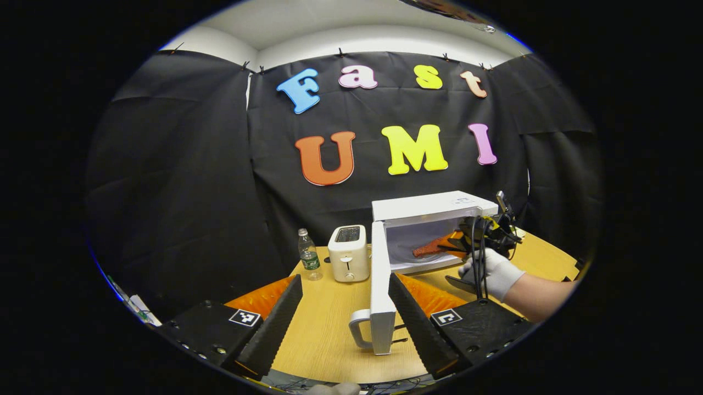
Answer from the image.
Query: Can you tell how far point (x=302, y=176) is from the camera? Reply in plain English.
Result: 0.831 meters or so.
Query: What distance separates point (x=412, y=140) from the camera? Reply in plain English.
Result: It's roughly 0.825 meters from the lens.
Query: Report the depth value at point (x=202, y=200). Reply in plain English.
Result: Roughly 0.539 meters.
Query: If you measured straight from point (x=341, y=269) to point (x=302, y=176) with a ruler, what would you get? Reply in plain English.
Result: Somewhere around 0.539 meters.
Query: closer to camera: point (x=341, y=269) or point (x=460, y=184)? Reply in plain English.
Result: Closer: point (x=341, y=269)
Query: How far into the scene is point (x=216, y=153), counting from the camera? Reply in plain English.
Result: It's roughly 0.586 meters from the lens.
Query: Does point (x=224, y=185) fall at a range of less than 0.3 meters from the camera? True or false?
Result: false
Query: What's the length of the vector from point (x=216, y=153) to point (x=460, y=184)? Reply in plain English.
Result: That's roughly 1.229 meters.
